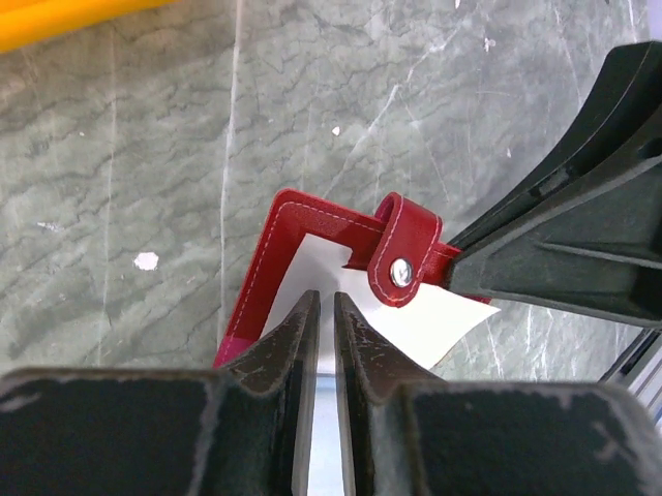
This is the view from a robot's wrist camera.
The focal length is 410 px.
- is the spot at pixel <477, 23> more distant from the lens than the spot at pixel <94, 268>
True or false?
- true
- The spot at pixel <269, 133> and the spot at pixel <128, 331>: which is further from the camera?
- the spot at pixel <269, 133>
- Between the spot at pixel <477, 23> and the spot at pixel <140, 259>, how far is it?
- 22.7 centimetres
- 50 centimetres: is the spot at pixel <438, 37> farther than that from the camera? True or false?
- false
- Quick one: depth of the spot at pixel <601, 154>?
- 15.8 centimetres
